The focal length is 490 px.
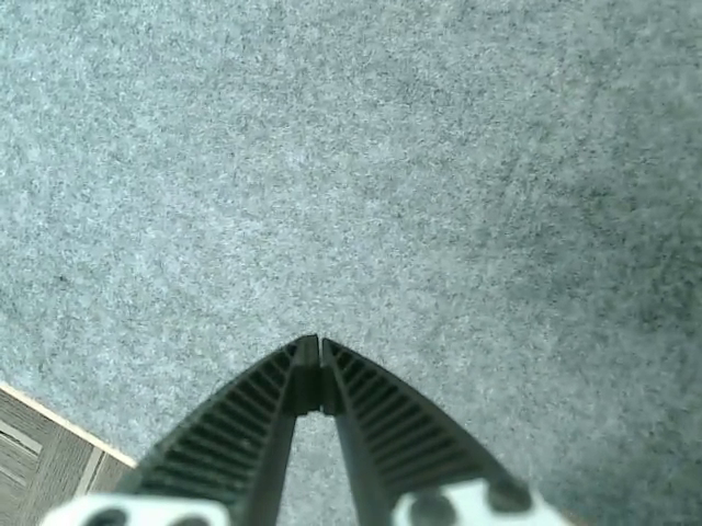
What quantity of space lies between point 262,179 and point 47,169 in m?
0.139

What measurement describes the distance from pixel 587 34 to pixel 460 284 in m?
0.137

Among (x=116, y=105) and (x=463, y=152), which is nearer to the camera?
(x=463, y=152)

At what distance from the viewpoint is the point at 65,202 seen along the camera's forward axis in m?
0.303

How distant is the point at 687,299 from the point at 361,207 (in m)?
0.164

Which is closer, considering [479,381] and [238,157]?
[479,381]

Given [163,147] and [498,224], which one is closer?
[498,224]

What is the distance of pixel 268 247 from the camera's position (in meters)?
0.277

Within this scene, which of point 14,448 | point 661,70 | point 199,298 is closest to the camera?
point 661,70

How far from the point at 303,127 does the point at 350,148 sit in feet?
0.097

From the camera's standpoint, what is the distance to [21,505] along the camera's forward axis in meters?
1.209

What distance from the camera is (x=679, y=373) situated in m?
0.237

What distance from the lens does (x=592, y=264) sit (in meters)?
0.244

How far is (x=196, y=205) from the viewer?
0.939ft

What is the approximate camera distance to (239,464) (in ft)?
0.287

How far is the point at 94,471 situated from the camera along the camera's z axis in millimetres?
1175

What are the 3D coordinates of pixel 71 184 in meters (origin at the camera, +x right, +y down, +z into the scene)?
(-0.168, -0.048, 0.302)

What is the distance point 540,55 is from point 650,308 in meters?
0.135

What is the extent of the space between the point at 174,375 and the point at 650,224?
0.869 ft

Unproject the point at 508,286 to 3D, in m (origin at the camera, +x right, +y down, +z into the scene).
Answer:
(0.081, 0.012, 0.251)

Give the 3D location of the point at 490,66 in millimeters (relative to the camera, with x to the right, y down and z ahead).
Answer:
(72, -100, 253)

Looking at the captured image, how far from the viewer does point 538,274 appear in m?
0.248

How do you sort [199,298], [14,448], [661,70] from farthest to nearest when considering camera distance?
[14,448] → [199,298] → [661,70]
